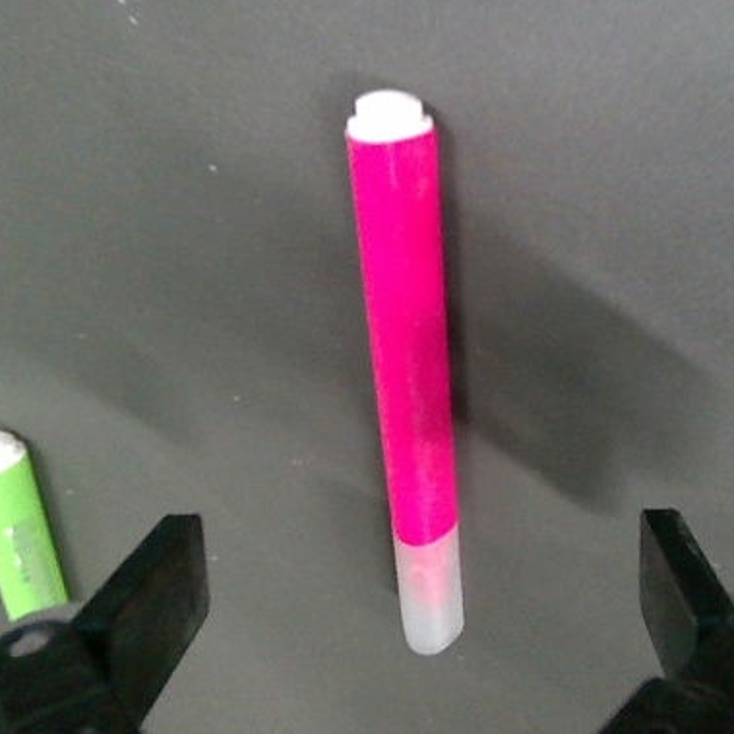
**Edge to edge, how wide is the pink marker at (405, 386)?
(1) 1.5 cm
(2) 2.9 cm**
1

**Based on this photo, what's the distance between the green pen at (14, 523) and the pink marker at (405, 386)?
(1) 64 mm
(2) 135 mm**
2

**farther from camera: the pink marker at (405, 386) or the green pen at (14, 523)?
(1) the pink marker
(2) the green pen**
2

